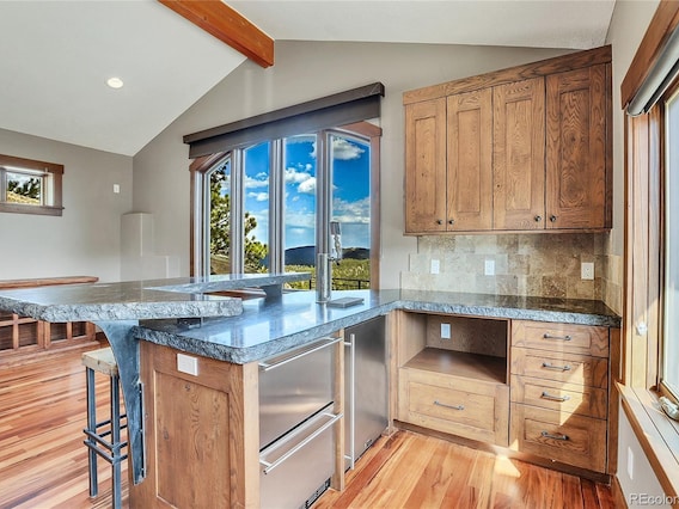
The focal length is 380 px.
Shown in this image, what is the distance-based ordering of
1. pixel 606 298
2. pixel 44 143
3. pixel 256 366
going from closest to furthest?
pixel 256 366
pixel 606 298
pixel 44 143

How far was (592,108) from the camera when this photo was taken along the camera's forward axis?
221 centimetres

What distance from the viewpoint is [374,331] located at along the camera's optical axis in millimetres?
2249

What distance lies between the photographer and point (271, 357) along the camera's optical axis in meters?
1.43

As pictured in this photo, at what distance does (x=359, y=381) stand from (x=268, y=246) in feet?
7.77

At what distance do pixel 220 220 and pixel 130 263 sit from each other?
5.39 feet

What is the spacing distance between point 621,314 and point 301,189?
2.83 meters

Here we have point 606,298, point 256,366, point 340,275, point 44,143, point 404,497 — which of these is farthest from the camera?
point 44,143

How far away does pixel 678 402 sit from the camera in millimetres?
1496

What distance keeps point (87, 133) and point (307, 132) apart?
3.02 meters

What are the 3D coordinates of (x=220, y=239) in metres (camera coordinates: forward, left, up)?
(4.59, 1.46, 0.18)

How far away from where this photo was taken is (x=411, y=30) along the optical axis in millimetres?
2824

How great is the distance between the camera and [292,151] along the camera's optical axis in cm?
397

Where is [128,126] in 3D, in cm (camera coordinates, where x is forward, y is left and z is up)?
(470, 267, 162)

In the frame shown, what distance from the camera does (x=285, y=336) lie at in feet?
4.76

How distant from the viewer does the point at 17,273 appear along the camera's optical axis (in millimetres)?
4286

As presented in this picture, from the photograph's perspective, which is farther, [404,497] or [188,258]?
[188,258]

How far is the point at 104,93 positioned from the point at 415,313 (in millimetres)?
4054

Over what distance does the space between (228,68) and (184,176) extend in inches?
55.6

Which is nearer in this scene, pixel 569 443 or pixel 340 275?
pixel 569 443

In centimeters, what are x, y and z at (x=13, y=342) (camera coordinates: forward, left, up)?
(391, 348, -94)

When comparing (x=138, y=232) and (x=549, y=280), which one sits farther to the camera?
(x=138, y=232)

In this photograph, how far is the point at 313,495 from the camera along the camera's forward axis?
180cm
